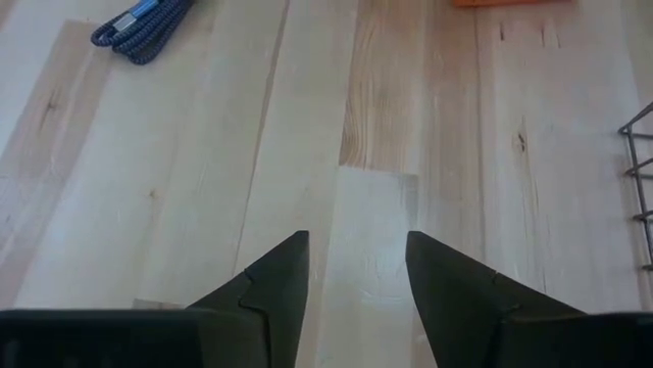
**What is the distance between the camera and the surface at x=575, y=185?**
18.0 centimetres.

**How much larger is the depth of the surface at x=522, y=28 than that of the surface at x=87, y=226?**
5.0 centimetres.

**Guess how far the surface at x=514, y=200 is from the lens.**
17.6 centimetres.

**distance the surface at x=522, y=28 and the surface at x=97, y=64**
26.5 centimetres.

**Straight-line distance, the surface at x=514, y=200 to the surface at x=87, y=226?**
22.0 centimetres.

